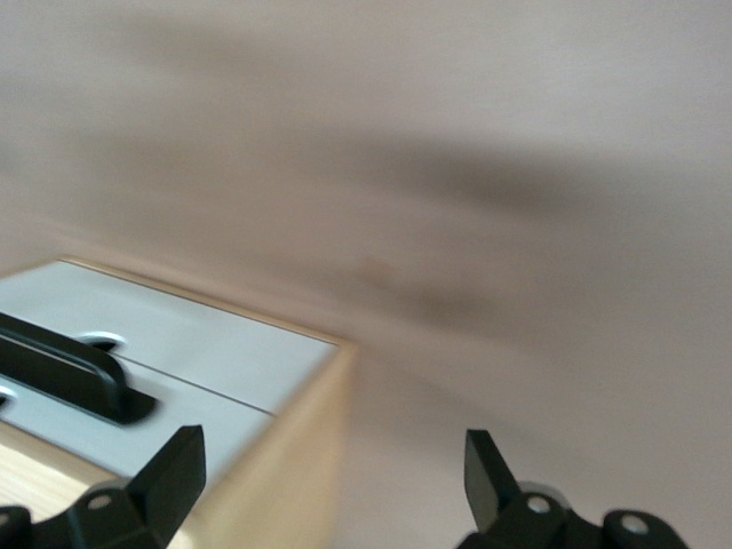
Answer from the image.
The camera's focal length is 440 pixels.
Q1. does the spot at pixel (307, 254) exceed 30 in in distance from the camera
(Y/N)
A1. N

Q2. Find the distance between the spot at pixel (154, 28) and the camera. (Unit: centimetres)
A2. 35.1 cm

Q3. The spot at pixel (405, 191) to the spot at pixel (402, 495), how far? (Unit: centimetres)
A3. 29.4 cm

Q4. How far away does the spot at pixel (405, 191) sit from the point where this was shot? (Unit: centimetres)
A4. 32.7 cm

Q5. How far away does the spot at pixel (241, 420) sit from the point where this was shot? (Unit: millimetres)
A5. 280 mm

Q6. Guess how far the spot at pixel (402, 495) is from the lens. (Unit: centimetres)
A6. 42.8 cm

